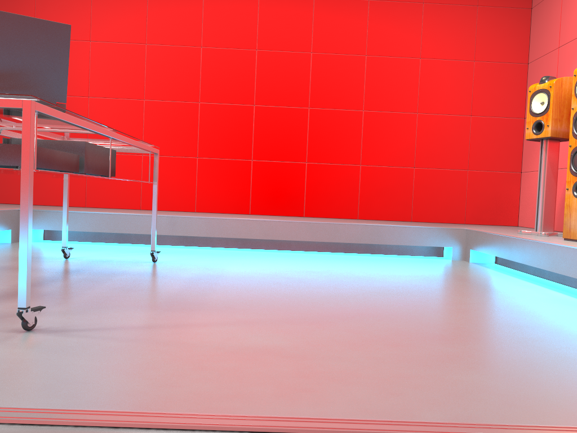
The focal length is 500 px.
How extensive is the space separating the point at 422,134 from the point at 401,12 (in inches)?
44.2

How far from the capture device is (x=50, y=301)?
73.8 inches

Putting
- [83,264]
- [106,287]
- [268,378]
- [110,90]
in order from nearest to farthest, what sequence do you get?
[268,378] → [106,287] → [83,264] → [110,90]

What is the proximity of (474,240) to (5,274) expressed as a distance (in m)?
3.01

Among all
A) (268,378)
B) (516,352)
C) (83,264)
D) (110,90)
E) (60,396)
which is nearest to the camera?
(60,396)

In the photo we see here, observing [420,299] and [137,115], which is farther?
[137,115]

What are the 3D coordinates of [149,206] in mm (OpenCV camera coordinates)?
(-1272, -90, 4576)

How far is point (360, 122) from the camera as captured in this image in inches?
180

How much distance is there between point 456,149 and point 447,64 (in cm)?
78

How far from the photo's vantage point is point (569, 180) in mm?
2901

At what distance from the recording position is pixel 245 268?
2930 mm

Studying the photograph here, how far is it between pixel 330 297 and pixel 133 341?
98 centimetres

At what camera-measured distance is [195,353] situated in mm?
1346

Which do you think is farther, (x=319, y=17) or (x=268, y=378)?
(x=319, y=17)

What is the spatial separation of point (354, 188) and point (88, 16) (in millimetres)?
2864

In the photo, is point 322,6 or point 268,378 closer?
point 268,378

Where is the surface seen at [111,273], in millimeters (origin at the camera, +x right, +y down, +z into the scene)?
(-903, 291, 2546)

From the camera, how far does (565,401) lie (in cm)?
113

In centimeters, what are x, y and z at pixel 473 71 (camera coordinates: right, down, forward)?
(170, -133, 459)

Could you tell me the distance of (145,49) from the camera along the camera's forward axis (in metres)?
4.52

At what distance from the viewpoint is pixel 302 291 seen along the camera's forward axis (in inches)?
90.8

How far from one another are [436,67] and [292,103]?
137 cm

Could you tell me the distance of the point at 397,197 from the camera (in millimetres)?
4622
